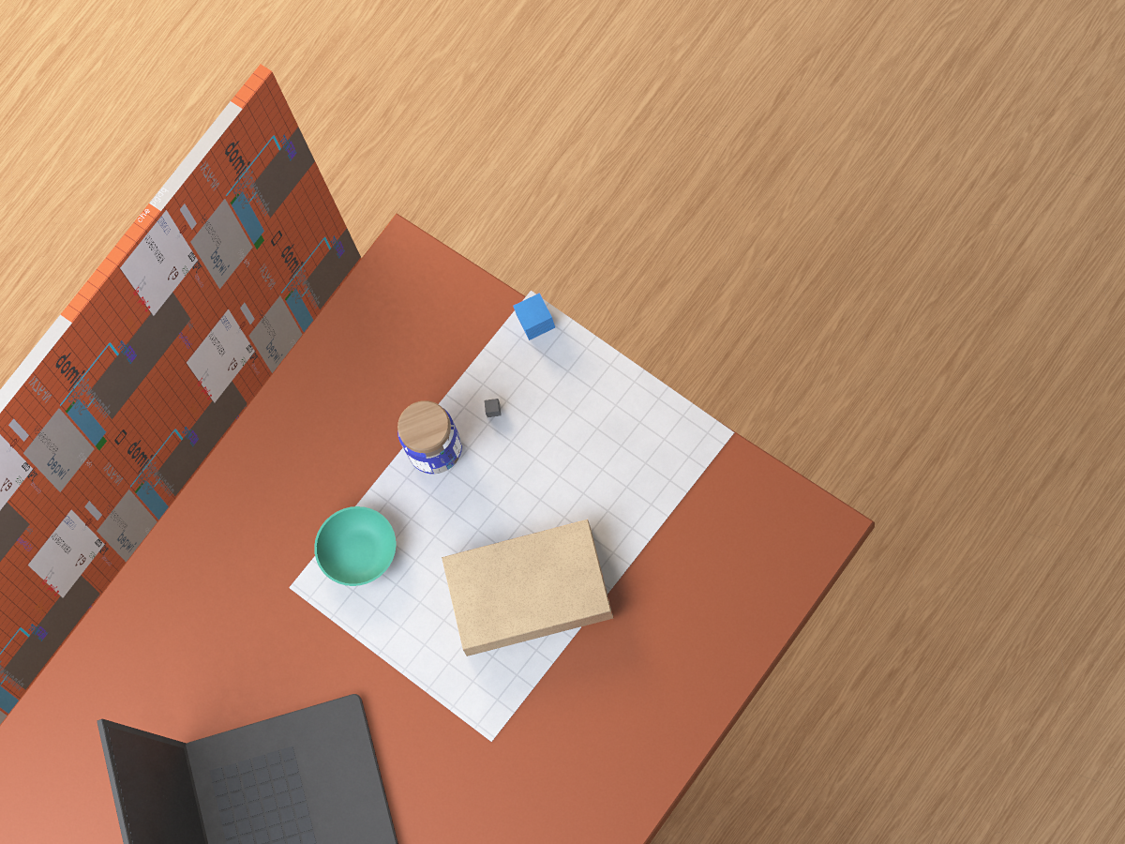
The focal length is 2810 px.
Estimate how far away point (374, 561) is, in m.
3.666
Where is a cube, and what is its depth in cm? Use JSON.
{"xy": [492, 408], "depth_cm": 370.0}
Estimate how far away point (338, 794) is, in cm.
356.4
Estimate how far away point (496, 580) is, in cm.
360.5
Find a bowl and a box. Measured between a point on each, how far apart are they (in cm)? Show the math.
Bowl: at (354, 546), depth ~ 367.6 cm
Box: at (527, 588), depth ~ 359.7 cm
Offset in the image plane ~ 23.2 cm
Depth offset = 367.6 - 359.7 = 7.9 cm
Total distance = sqrt(offset in the image plane**2 + depth offset**2) = sqrt(23.2**2 + 7.9**2) = 24.5 cm
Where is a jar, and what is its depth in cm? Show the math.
Position in the image: (429, 437)
Edge pixels: (404, 449), (454, 424)
Apparent span = sqrt((454 - 404)**2 + (449 - 424)**2) = 56 px
Real span ~ 7.2 cm
Depth = focal length * real span / apparent span = 2810 * 7.2 / 56 = 361.3 cm
